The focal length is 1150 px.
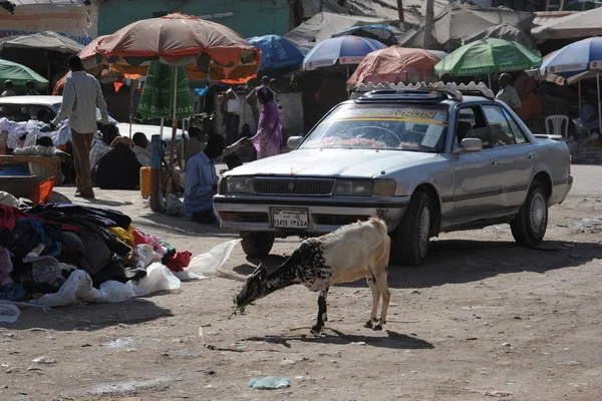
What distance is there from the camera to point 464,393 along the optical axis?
19.2 ft

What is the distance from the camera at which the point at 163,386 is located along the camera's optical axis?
6035 mm

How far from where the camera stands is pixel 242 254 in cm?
1157

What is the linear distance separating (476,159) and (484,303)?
2801mm

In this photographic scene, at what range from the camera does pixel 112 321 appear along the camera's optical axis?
26.3ft

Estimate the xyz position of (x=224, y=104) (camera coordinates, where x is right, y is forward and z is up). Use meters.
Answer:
(-1.89, 28.36, 2.35)

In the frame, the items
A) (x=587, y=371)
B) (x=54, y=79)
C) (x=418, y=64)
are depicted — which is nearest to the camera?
(x=587, y=371)

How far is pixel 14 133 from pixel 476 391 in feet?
49.9

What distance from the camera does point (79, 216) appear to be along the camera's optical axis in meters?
9.20

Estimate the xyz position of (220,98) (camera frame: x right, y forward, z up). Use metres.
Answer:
(-2.01, 28.73, 2.53)

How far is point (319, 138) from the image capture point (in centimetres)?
1158

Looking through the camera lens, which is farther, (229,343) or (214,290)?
(214,290)

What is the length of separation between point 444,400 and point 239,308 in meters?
2.21

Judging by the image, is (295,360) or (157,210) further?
(157,210)

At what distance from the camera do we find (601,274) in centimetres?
1044

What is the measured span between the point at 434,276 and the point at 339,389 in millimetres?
4357

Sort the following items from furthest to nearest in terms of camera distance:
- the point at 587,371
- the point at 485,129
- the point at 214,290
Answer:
1. the point at 485,129
2. the point at 214,290
3. the point at 587,371

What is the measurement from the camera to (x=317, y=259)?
24.3 ft

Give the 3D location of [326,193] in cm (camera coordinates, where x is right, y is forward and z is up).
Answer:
(22, 1005, 6)

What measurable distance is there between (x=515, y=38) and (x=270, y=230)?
20809mm

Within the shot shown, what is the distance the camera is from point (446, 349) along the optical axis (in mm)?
7031

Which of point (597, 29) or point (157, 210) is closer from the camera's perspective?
point (157, 210)

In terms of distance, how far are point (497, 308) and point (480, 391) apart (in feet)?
9.09
